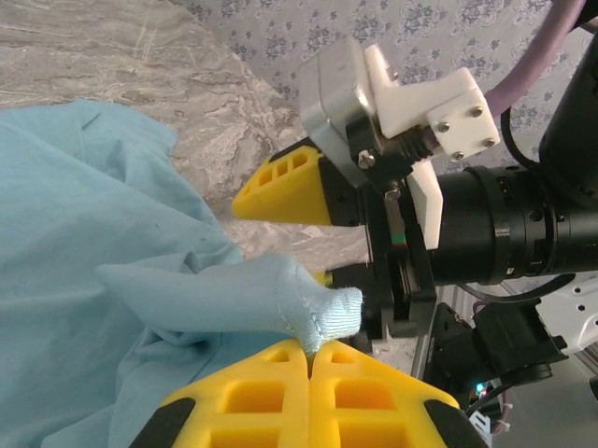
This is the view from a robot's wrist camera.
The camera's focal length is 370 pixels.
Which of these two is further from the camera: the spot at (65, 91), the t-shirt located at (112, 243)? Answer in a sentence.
The spot at (65, 91) is the farther one.
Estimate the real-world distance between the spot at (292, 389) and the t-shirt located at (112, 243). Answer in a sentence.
I'd say 28.7 cm.
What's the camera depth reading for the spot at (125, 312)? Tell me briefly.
Depth: 29.3 cm.
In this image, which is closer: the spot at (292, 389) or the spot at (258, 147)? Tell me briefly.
Looks like the spot at (292, 389).
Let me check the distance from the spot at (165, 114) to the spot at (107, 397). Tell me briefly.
Estimated: 33.4 cm.
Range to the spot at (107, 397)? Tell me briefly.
25.7 cm from the camera.
